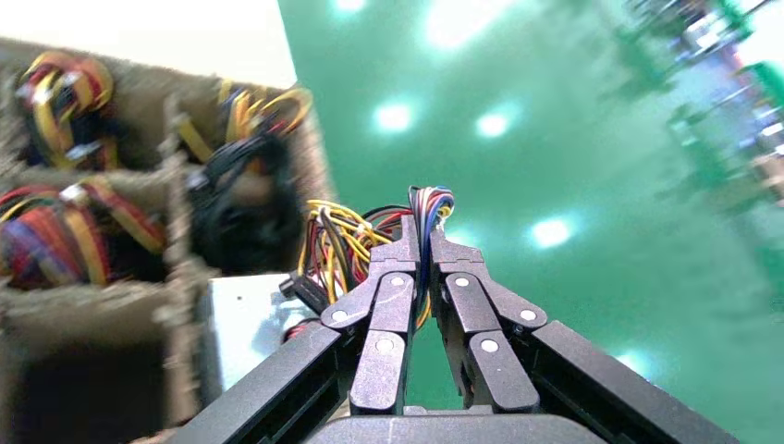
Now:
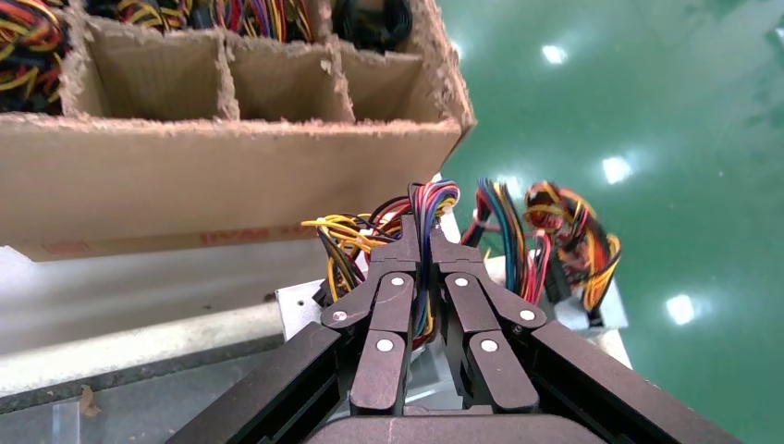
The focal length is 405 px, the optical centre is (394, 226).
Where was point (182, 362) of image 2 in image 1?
out of view
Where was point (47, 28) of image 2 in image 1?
out of view
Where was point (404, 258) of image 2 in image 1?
moved
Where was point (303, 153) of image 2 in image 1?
out of view
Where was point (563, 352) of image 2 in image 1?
on the gripper
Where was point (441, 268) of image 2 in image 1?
on the gripper
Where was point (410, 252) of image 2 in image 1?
moved
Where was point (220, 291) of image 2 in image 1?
out of view
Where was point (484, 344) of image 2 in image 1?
on the gripper
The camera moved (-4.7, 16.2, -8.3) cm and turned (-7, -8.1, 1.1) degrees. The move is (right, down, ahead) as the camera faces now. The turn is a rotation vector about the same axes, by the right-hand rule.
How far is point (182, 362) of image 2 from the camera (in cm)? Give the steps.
Same point in image 1: out of view, so can't triangulate
Depth by eye ~ 33.6 cm
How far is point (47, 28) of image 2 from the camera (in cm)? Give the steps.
Same point in image 1: out of view, so can't triangulate
Depth by eye ~ 26.0 cm
